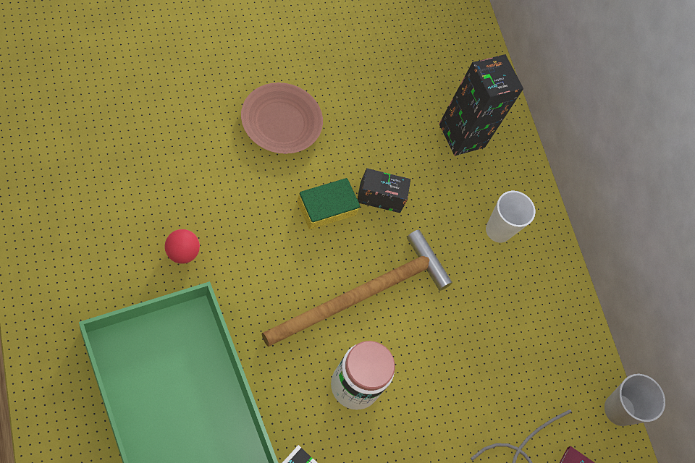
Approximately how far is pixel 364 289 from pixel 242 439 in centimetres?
31.8

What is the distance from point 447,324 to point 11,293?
28.06 inches

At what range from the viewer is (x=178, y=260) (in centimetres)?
152.2

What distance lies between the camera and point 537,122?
6.917 ft

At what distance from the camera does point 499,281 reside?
165.7 cm

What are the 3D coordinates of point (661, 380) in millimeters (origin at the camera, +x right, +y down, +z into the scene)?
(597, 283, 1788)

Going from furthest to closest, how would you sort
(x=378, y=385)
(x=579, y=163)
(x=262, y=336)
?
1. (x=579, y=163)
2. (x=262, y=336)
3. (x=378, y=385)

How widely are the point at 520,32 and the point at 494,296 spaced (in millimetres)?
754

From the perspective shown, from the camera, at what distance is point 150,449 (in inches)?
55.93

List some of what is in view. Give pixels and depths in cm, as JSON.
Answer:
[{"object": "box", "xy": [384, 190], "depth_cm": 162.7}, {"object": "hammer", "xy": [366, 290], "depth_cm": 157.4}]

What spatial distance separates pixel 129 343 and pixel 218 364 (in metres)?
0.144

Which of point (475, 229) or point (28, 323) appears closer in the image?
point (28, 323)

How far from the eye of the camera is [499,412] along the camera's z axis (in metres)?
1.556

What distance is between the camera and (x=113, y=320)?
1.472 meters

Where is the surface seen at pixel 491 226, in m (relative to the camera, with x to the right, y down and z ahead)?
(0.255, -0.008, 1.659)

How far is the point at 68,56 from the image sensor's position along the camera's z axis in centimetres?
167.9

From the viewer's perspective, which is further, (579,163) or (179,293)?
(579,163)

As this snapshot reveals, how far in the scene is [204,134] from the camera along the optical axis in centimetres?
166.6
